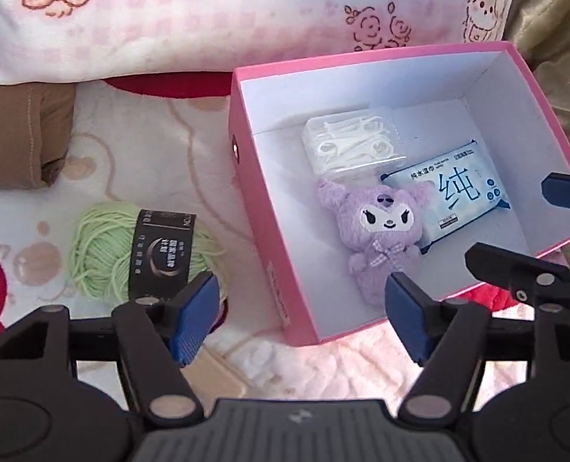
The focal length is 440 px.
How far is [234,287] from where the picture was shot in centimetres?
36.0

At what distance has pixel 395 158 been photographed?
1.271 feet

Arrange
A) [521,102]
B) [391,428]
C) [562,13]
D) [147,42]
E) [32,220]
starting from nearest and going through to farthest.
[391,428], [147,42], [32,220], [521,102], [562,13]

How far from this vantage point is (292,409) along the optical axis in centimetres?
6.4

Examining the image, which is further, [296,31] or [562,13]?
[562,13]

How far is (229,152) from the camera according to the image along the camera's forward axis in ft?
1.281

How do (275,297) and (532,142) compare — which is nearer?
(275,297)

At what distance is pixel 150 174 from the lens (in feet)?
1.216

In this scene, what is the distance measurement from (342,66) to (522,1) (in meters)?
0.464

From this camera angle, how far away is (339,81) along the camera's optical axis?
35.0 centimetres

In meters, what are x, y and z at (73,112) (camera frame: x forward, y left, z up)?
(0.369, 0.203, 0.108)

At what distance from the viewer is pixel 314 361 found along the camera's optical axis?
35.1cm

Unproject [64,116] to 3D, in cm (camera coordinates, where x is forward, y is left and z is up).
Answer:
(34.8, 20.1, 9.8)

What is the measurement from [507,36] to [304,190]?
1.650ft

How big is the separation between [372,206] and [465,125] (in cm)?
18.0

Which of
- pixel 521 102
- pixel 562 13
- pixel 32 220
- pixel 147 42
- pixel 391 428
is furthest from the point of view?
pixel 562 13

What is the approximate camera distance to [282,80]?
0.325 meters

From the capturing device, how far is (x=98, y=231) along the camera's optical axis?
284 millimetres

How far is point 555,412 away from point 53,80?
0.365 m

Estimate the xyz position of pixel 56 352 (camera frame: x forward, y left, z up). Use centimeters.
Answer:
(7.7, 4.5, -2.6)

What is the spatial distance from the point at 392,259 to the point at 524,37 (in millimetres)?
522

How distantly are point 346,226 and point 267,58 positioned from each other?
0.574ft

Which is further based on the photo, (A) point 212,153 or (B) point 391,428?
(A) point 212,153
